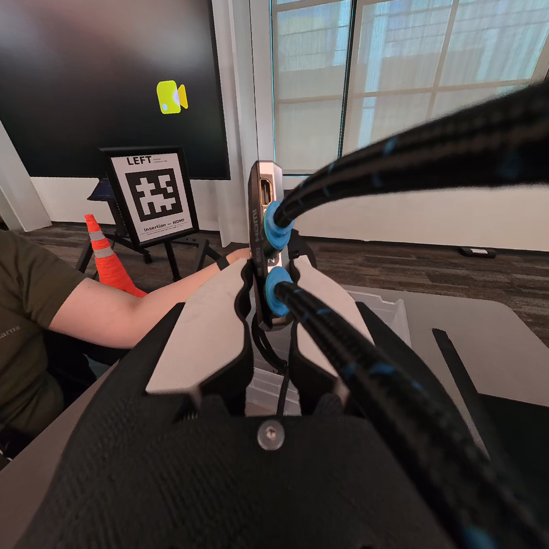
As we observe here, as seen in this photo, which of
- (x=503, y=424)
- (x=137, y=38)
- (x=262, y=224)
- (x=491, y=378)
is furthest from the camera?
(x=137, y=38)

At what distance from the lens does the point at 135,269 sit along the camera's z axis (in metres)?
2.327

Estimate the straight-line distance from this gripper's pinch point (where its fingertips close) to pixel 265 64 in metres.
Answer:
2.875

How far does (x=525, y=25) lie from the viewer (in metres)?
1.747

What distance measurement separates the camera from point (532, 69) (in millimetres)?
1840

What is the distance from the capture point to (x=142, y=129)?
130.1 centimetres

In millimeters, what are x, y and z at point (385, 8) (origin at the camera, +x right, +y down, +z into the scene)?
(912, -2177, 1886)

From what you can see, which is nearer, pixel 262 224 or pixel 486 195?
pixel 262 224

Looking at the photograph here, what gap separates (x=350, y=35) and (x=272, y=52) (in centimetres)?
70.5

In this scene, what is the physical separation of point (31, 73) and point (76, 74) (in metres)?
0.325

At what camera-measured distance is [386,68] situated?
2.049m

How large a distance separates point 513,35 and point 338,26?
1347mm

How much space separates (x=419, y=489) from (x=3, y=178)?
510.5cm

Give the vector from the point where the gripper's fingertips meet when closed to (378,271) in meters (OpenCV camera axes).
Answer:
(0.975, -0.021, 2.019)

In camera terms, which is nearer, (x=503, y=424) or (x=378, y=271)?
(x=503, y=424)

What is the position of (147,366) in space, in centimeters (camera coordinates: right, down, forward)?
(-3.8, 2.7, 6.9)

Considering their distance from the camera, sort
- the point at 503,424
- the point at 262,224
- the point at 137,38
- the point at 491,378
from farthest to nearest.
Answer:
the point at 137,38 > the point at 491,378 > the point at 503,424 > the point at 262,224

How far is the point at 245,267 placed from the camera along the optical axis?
0.118 m

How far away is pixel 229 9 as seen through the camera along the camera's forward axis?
177.3 cm

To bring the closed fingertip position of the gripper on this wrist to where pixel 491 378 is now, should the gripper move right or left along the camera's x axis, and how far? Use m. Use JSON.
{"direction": "right", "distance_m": 0.347}

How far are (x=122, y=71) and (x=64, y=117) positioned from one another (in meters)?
0.540

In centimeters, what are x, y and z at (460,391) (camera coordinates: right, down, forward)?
(28.3, 17.8, 35.1)

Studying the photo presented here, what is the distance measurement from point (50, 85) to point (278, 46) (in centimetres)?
190.0

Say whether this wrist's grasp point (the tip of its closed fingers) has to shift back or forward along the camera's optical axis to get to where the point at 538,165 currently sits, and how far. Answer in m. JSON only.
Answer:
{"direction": "back", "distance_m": 0.117}

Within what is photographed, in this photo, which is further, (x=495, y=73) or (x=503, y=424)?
(x=495, y=73)

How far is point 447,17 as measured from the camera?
5.997 feet

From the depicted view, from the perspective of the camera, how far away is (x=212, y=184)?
105.01 inches
